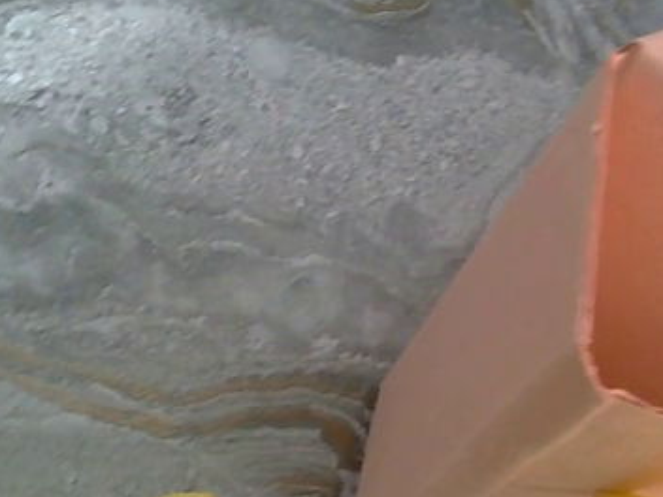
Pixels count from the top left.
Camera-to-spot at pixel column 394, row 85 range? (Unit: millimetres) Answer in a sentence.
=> The distance from the camera to the spot at pixel column 394, row 85 is 204 millimeters.
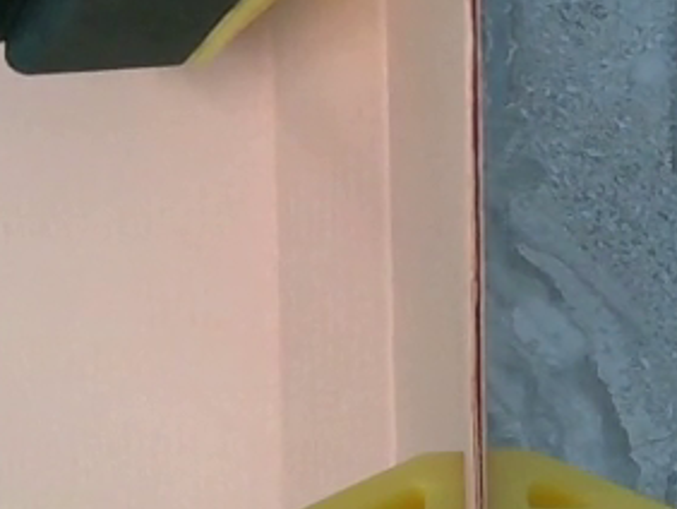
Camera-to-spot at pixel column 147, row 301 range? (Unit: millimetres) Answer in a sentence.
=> The distance from the camera to the spot at pixel column 147, row 301 is 256 millimeters.
